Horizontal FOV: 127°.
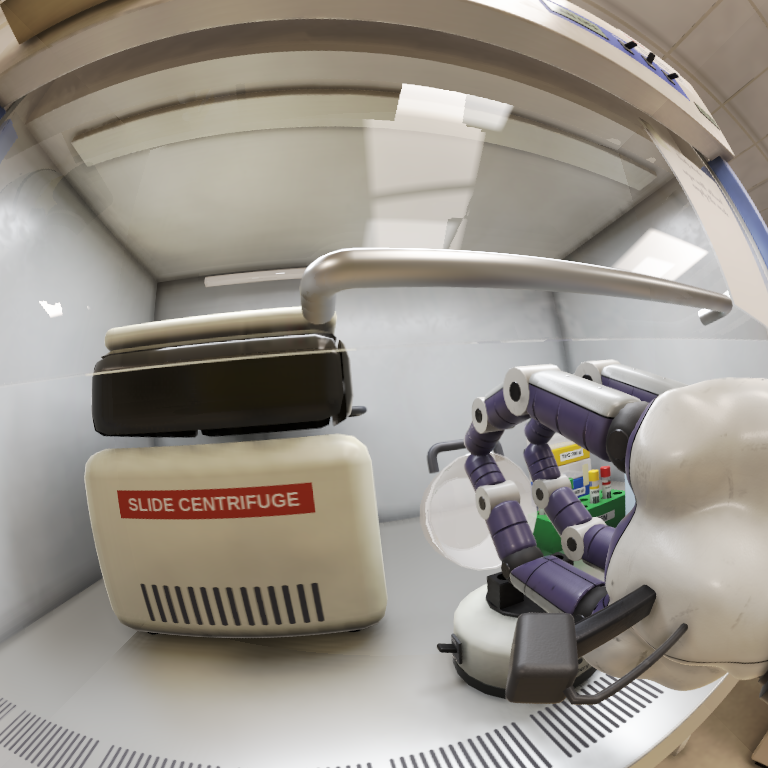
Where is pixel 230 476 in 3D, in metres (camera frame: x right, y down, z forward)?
(-0.138, 0.083, 0.282)

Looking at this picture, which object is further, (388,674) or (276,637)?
(276,637)

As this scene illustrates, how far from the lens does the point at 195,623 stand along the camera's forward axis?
24.9 centimetres

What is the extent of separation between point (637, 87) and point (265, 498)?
679mm

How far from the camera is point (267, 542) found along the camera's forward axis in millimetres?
279

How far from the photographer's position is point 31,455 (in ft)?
0.921

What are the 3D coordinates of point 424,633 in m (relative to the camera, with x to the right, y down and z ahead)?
(0.042, 0.257, 0.290)

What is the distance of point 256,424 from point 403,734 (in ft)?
0.948

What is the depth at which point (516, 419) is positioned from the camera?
202 mm

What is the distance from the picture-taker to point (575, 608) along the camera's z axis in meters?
0.130

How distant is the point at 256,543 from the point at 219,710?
0.161 meters

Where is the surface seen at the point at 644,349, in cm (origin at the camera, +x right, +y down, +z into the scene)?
(59.9, -7.9, 63.6)

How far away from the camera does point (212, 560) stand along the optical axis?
10.44 inches

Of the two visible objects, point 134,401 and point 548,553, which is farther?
point 548,553

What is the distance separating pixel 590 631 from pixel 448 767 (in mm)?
169

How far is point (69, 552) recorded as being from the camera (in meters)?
0.314

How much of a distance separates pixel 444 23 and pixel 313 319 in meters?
0.374

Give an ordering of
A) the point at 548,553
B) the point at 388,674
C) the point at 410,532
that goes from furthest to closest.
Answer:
the point at 410,532 > the point at 548,553 > the point at 388,674

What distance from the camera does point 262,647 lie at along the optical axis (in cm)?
26.9

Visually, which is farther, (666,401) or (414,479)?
(414,479)

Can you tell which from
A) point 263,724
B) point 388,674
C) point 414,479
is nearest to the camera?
point 263,724

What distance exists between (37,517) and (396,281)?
1.746 ft

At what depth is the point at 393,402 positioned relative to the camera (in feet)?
2.664
